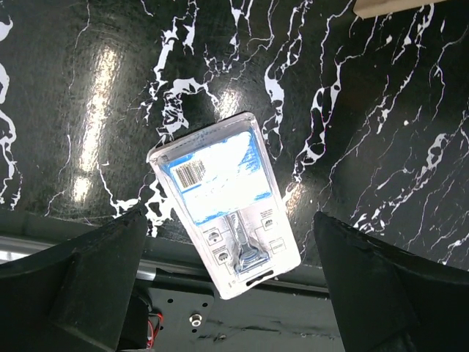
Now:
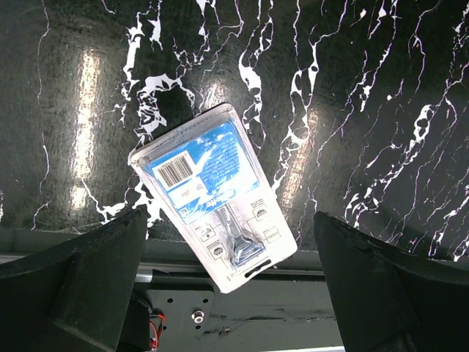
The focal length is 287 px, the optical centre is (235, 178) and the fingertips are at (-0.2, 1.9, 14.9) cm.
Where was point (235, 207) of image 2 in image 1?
[245, 214]
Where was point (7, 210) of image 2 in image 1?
[24, 194]
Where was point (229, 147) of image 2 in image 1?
[246, 155]
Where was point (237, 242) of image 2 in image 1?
[243, 249]
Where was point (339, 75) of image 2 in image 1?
[360, 96]
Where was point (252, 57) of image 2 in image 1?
[278, 70]
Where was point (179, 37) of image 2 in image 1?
[211, 44]
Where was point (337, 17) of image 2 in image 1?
[364, 40]
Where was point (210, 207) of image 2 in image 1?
[221, 212]
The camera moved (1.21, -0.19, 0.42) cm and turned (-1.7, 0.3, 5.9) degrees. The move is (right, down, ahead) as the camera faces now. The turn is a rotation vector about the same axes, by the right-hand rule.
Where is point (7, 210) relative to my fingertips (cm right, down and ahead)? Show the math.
Match in image 1: (24, 194)
Lens distortion: small
Without the rotation = (24, 194) rotated by (1.7, -0.3, -5.9) degrees = (25, 207)
Parallax in x = 25 - 7 = 18 px
Pixels from centre = 25 - 235 = -210 px
Depth = (focal length * move right - pixels from centre * move ahead) / parallax = (287 * 1.21 - (-210) * 0.42) / 18 = (347.27 - (-88.2)) / 18 = 435.47 / 18 = 24.2 cm
Right of the camera: about -19.5 cm
Down from the camera: about 2.7 cm
Offset = (right, down, depth) - fingertips = (-19.5, 2.7, 24.2) - (-0.2, 1.9, 14.9) = (-19.3, 0.8, 9.3) cm
Would the fingertips close on that exact spot? no
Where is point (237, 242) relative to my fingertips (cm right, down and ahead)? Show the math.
Match in image 1: (243, 249)
Lens distortion: small, but the shift is too small to rely on once the turn is undone
Estimated depth: about 30.6 cm
Right of the camera = (x - centre x) * depth / focal length = (237 - 235) * 30.6 / 287 = 0.2 cm
Down from the camera = (y - centre y) * depth / focal length = (242 - 178) * 30.6 / 287 = 6.8 cm
Offset = (right, down, depth) - fingertips = (0.2, 6.8, 30.6) - (-0.2, 1.9, 14.9) = (0.4, 4.9, 15.7) cm
Would the fingertips close on that exact spot? no
